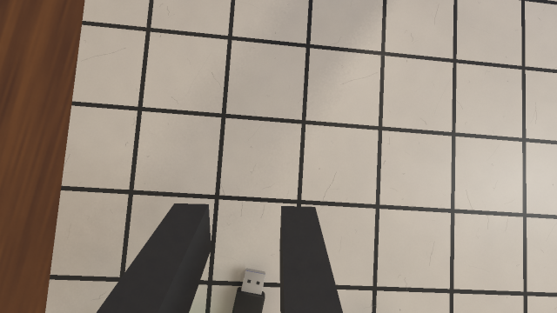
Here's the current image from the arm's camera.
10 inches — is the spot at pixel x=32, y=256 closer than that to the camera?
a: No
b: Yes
b
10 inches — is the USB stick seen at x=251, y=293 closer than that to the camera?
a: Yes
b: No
a
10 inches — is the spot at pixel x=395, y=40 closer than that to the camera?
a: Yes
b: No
a
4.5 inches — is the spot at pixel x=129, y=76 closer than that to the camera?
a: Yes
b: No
b
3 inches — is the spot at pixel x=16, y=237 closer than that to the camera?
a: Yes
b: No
b
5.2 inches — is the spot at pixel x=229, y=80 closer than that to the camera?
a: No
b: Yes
a
